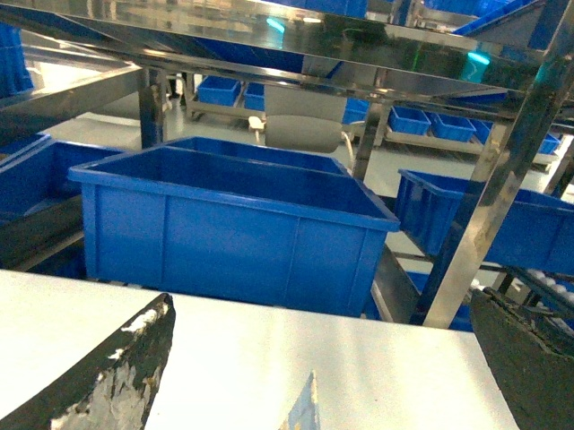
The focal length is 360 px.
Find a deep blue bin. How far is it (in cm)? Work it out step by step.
Pixel: (186, 221)
Edge pixels: (83, 207), (382, 249)
Apparent size = √((382 − 83)² + (249 − 207)²) = 302 px
Actual size ≈ 42.8 cm
Depth = focal length × actual size / apparent size = 360 × 42.8 / 302 = 51.0 cm
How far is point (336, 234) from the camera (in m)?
0.514
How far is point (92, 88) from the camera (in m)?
0.774
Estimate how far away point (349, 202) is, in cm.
78.9
